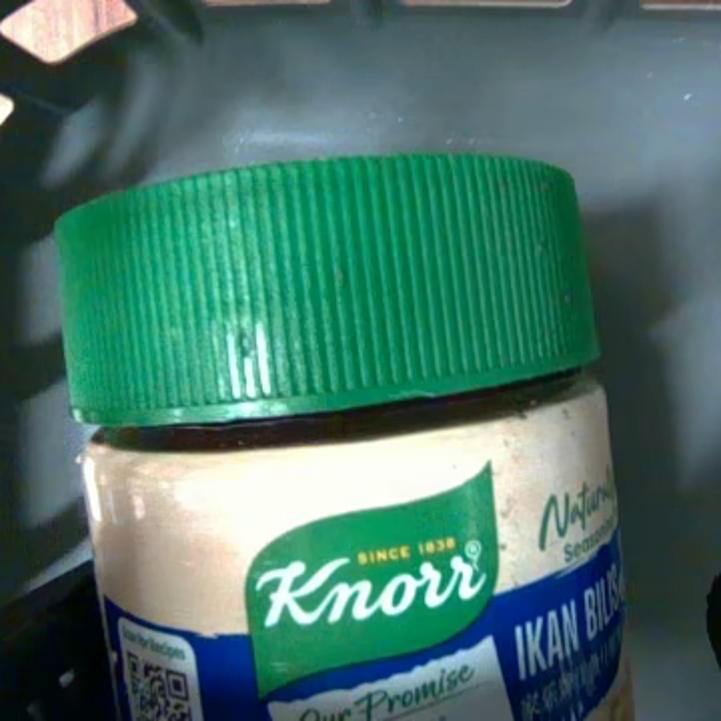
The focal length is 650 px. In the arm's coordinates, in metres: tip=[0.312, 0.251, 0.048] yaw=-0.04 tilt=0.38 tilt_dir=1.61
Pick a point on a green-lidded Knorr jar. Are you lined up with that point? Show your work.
Green-lidded Knorr jar: pixel (355, 523)
Spot straight below the gripper: (414, 591)
Gap right in the image: about -0.005 m
Gap up in the image: about 0.020 m
Image right, in the arm's axes = (cos(yaw), sin(yaw)) = (cos(-0.04), sin(-0.04)) = (0.999, -0.040)
Image up, in the arm's axes = (-sin(yaw), cos(yaw)) = (0.040, 0.999)
Move = gap right * image right + gap up * image up = -0.005 * (0.999, -0.040) + 0.020 * (0.040, 0.999) = (-0.004, 0.020) m
New position = tip + move = (0.312, 0.251) + (-0.004, 0.020) = (0.308, 0.271) m
Length of the move = sqrt((-0.004)^2 + 0.020^2) = 0.02040 m
Lined up (within 0.02 m)? 0.02040 >= 0.02, so no
